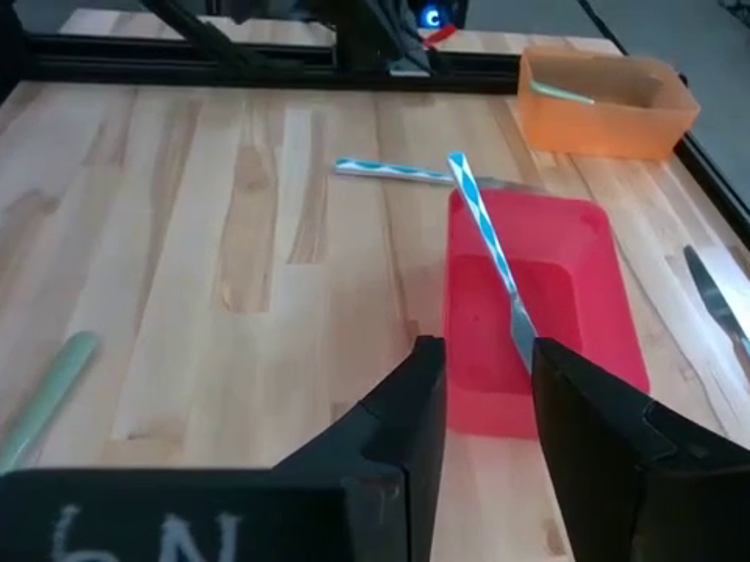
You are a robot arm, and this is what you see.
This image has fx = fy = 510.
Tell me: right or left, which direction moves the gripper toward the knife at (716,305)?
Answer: right
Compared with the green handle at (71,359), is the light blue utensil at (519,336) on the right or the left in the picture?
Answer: right
